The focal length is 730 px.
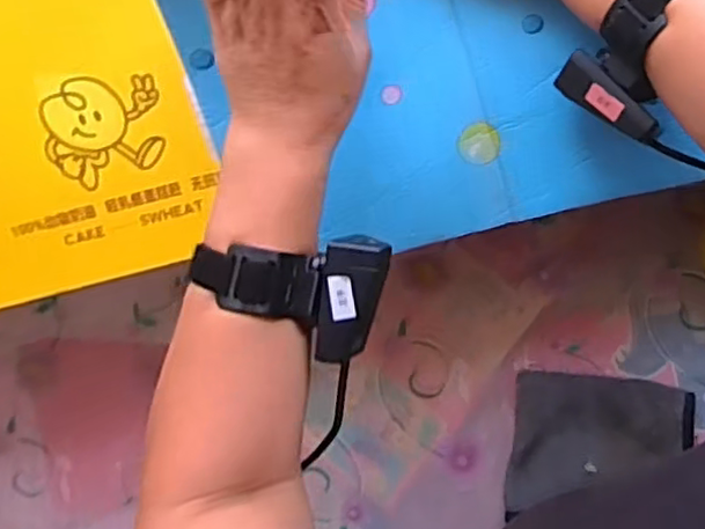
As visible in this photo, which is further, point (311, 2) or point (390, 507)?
point (390, 507)

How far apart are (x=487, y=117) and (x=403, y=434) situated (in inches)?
12.12

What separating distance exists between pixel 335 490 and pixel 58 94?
38.5cm

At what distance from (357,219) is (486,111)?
0.370ft

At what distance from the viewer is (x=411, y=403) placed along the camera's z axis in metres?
0.654

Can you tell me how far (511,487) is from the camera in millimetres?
623

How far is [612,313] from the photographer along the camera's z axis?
0.602 metres

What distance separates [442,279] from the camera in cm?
63.4

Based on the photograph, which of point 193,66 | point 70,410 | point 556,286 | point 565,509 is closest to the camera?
point 565,509

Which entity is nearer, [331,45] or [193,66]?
[331,45]

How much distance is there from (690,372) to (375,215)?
31.2cm

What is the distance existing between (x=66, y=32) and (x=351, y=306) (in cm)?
27.8

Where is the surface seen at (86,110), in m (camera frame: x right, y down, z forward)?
(-0.171, -0.107, 0.537)

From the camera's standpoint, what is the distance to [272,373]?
43.1 centimetres

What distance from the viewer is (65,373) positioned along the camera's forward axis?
750 mm

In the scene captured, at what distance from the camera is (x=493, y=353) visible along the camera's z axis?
628 mm

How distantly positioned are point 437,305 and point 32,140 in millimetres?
320

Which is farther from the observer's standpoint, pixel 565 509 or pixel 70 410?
pixel 70 410

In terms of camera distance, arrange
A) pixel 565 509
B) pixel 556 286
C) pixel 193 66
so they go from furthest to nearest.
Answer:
pixel 556 286 > pixel 193 66 > pixel 565 509

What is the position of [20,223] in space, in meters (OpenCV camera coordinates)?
(-0.213, -0.032, 0.558)

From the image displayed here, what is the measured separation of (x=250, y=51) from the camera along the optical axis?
0.412 m

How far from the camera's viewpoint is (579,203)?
48.2cm

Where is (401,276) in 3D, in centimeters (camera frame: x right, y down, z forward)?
(4.7, 0.9, 64.2)
